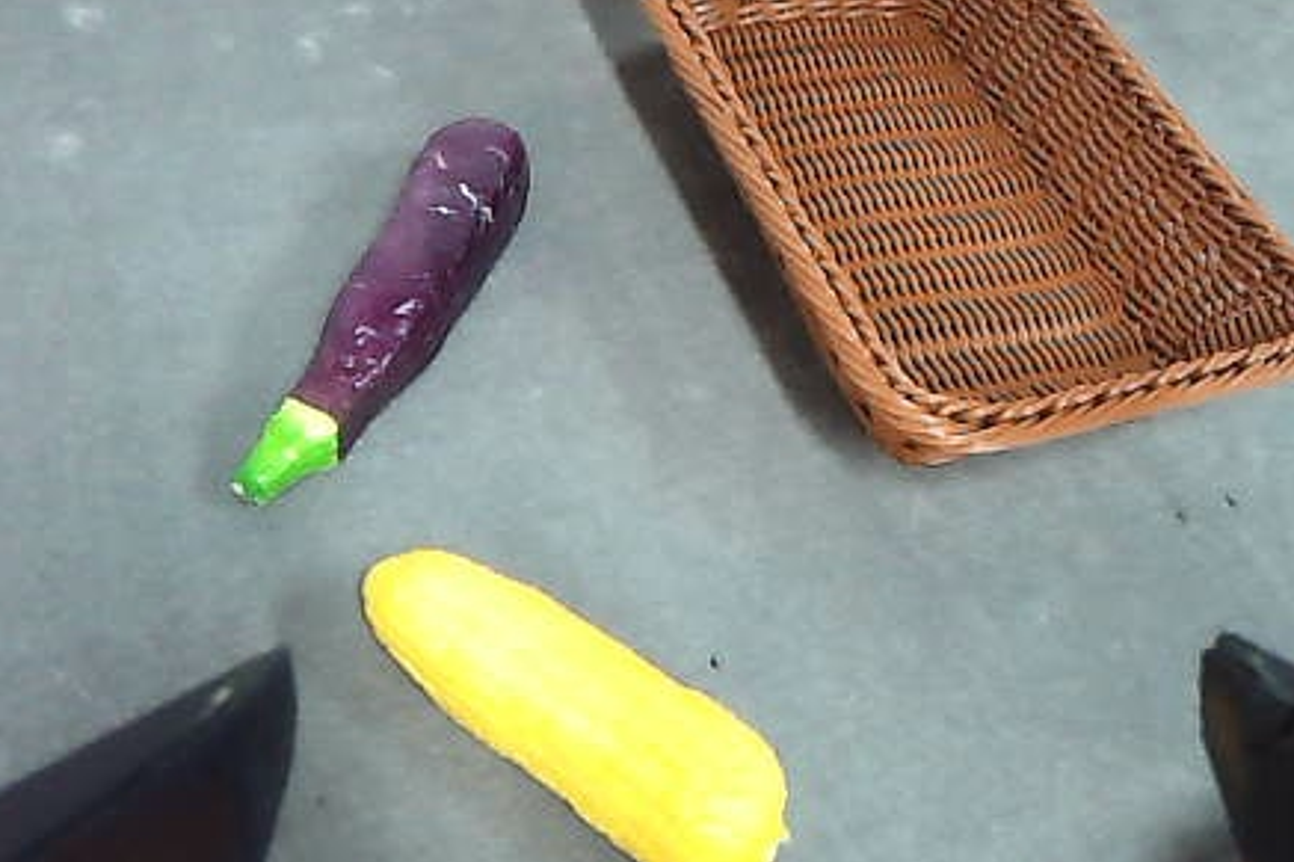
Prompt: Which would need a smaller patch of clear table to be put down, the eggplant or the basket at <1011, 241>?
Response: The eggplant

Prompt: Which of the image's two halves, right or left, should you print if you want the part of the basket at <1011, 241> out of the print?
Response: Left

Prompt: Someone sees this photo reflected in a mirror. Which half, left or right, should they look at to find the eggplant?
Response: Right

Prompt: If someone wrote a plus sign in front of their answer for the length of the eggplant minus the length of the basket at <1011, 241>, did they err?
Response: Yes

